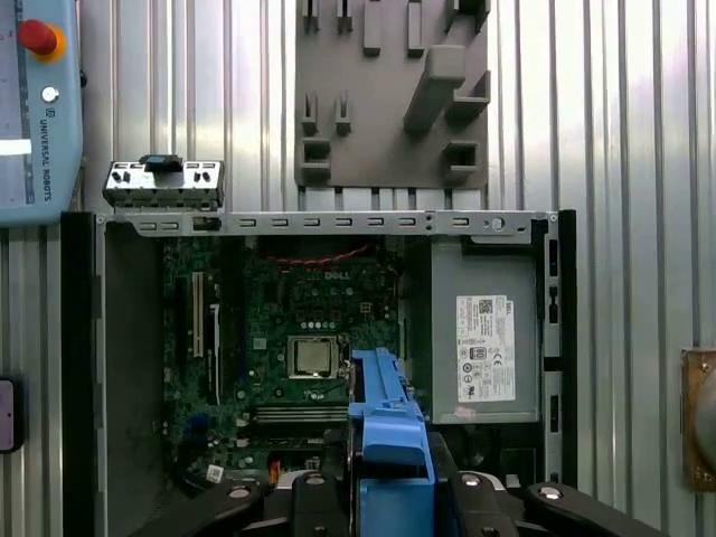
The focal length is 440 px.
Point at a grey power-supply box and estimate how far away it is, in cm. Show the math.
Pixel: (487, 337)
Edges: (481, 237), (486, 422)
Size in pixels = √((486 - 481)² + (422 - 237)²) = 185 px
Actual size ≈ 13.5 cm
Depth = focal length · actual size / size in pixels = 440 · 13.5 / 185 = 32.1 cm
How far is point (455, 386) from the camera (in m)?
0.322
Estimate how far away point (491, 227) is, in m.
0.309
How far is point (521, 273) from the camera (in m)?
0.324
